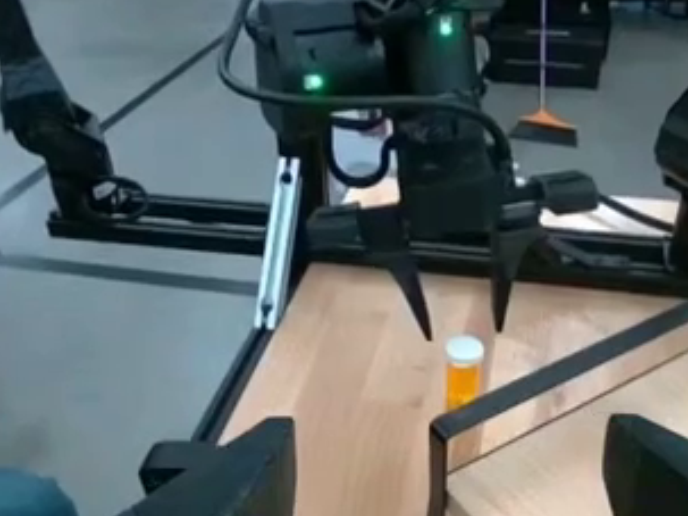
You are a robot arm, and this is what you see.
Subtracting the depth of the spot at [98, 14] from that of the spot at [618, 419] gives -4.22 metres.
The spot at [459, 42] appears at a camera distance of 0.42 metres.
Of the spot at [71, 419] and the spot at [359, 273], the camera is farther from the spot at [71, 419].
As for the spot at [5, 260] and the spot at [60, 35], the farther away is the spot at [60, 35].
